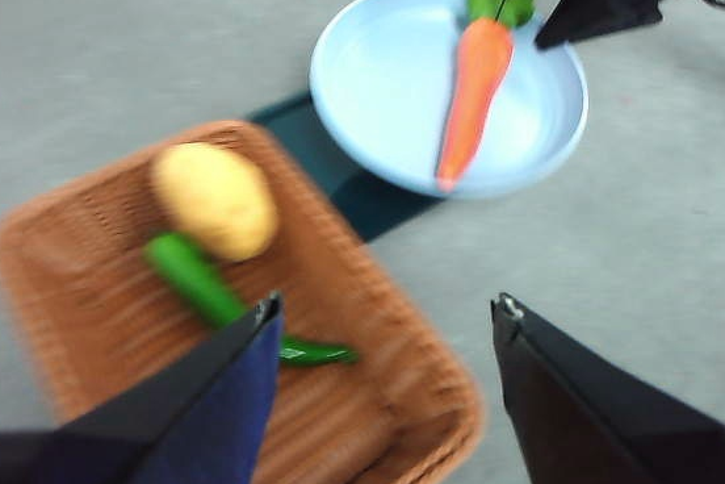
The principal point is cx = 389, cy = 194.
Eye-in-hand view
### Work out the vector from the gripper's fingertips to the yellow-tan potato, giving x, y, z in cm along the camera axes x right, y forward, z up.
(-11.9, 28.0, 3.0)

